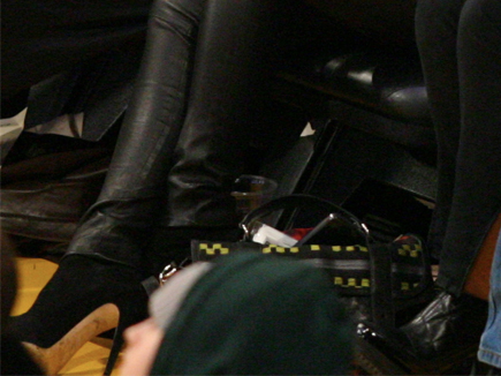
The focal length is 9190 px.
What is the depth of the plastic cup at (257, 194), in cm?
1058.9
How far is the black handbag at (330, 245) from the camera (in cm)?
1044.2
